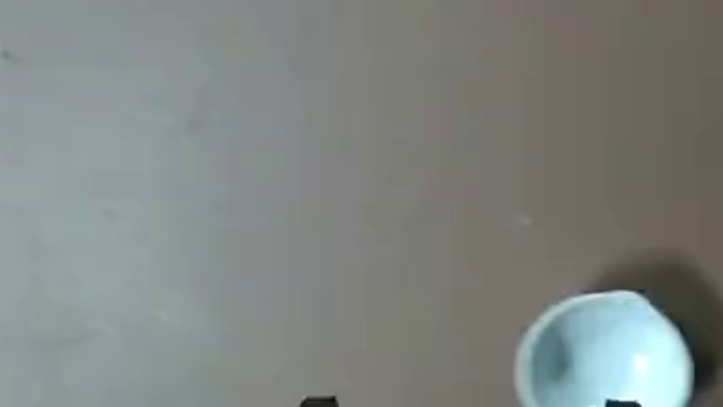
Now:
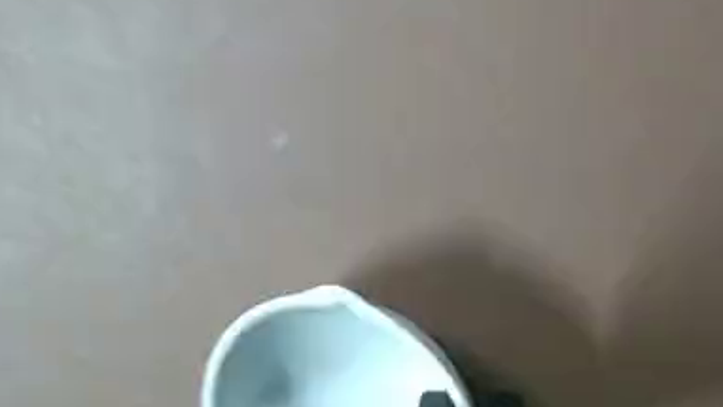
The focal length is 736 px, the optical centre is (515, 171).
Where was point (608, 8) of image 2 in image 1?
[698, 129]
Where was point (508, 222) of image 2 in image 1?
[664, 245]
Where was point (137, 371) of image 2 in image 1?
[459, 377]
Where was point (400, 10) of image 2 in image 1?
[592, 148]
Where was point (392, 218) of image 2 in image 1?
[601, 256]
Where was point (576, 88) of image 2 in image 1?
[688, 170]
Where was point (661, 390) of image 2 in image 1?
out of view
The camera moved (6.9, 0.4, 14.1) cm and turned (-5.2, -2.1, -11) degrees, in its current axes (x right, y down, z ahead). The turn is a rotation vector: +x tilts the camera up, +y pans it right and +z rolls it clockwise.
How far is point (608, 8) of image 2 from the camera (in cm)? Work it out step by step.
In image 1: (698, 129)
Lens distortion: small
With the camera's turn undone = (698, 129) rotated by (5.2, 2.1, 11) degrees = (739, 100)
Parallax in x = 739 - 608 = 131 px
Pixels from centre = 739 - 515 = 224 px
Depth = (focal length * move right - pixels from centre * move ahead) / parallax = (736 * 6.9 - 224 * 14.1) / 131 = (5078.4 - 3158.4) / 131 = 1920 / 131 = 14.7 cm
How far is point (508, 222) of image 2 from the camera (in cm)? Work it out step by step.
In image 1: (664, 245)
Lens distortion: small
With the camera's turn undone = (664, 245) rotated by (5.2, 2.1, 11) degrees = (681, 208)
Parallax in x = 681 - 508 = 173 px
Pixels from centre = 681 - 515 = 166 px
Depth = (focal length * move right - pixels from centre * move ahead) / parallax = (736 * 6.9 - 166 * 14.1) / 173 = (5078.4 - 2340.6) / 173 = 2737.8 / 173 = 15.8 cm
